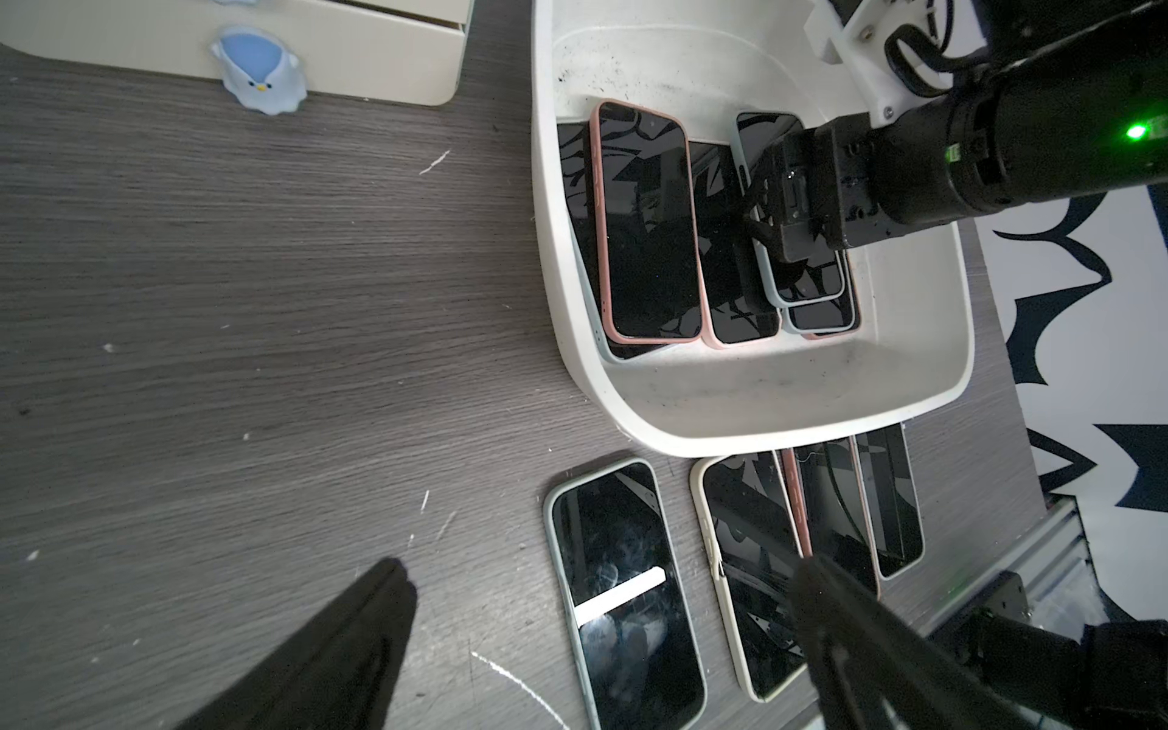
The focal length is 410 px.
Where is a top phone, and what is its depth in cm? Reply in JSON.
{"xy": [646, 229], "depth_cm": 26.5}
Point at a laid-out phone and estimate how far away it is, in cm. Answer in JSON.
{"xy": [630, 627], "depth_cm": 23.8}
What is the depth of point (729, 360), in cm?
30.8
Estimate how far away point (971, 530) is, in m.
0.421
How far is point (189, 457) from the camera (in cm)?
16.9
